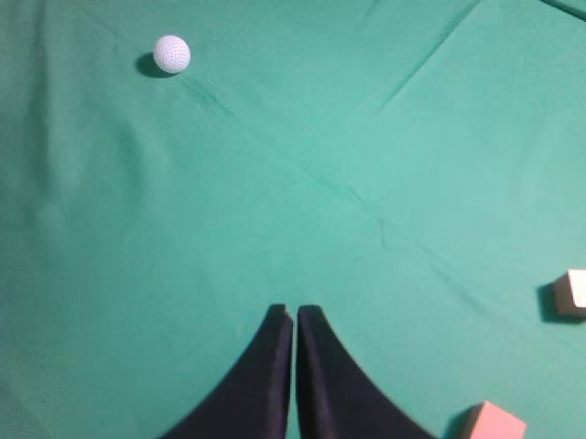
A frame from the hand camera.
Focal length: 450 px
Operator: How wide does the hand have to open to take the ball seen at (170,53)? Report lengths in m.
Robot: 0.04 metres.
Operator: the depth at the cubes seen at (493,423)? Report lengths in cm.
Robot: 32 centimetres.
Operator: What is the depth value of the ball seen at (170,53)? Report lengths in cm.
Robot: 50 centimetres.
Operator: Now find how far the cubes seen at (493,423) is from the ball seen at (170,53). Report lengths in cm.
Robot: 46 centimetres.
